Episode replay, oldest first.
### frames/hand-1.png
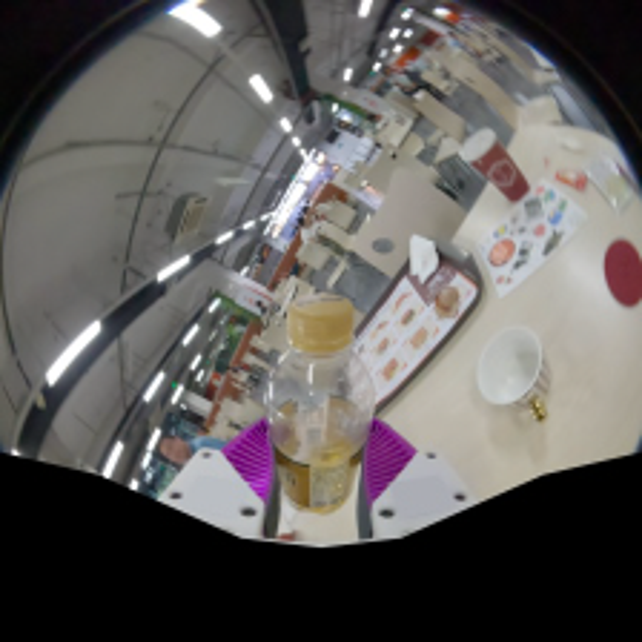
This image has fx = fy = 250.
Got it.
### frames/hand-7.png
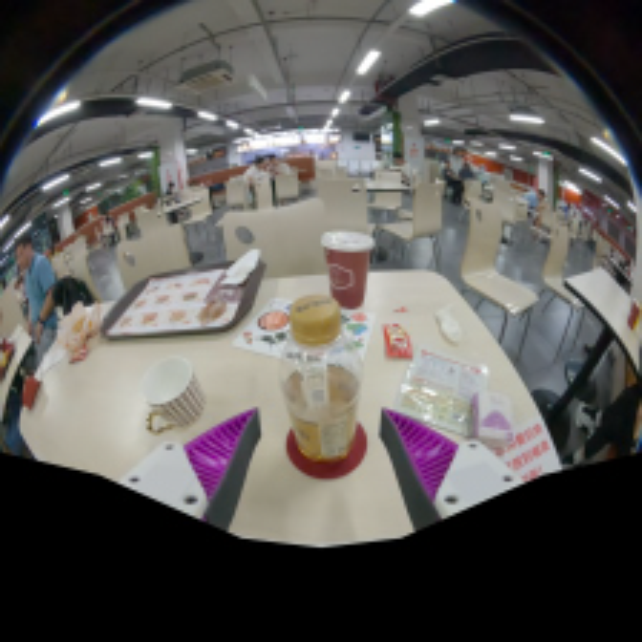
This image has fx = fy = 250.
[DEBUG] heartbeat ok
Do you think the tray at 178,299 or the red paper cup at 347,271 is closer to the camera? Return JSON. {"value": "red paper cup"}
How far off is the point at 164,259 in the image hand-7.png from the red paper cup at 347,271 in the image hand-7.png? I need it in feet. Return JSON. {"value_ft": 2.3}
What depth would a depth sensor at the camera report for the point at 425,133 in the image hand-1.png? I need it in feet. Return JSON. {"value_ft": 10.2}
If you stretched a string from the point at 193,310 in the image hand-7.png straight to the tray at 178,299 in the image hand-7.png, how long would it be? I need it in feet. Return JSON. {"value_ft": 0.3}
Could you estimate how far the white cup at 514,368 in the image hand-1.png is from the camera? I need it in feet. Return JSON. {"value_ft": 0.7}
